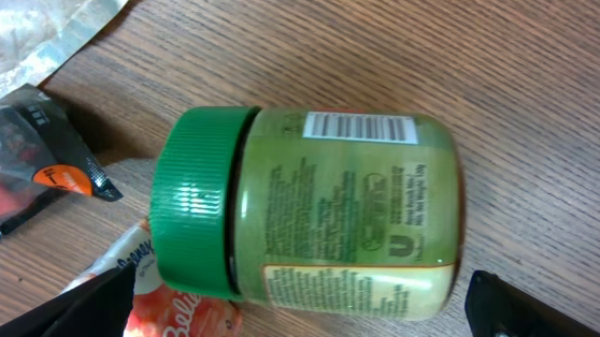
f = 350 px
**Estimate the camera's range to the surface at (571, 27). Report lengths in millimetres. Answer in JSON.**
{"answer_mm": 123}

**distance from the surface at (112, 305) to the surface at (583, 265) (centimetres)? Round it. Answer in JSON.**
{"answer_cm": 19}

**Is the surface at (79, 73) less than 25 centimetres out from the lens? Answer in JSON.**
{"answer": true}

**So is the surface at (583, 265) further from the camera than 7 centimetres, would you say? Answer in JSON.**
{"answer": true}

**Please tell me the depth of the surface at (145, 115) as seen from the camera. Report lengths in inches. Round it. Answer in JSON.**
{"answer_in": 6}

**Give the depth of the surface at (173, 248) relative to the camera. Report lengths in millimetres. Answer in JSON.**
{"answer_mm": 89}

